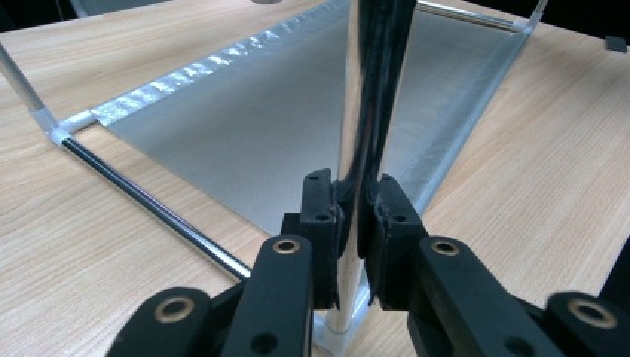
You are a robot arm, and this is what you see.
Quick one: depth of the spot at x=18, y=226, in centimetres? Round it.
19 centimetres
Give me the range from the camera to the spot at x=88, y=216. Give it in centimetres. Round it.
20 centimetres
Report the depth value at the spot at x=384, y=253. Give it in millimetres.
78 millimetres
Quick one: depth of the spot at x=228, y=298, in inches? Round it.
3 inches
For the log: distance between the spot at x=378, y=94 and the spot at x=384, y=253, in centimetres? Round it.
4 centimetres
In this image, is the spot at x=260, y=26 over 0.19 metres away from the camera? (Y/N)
Y
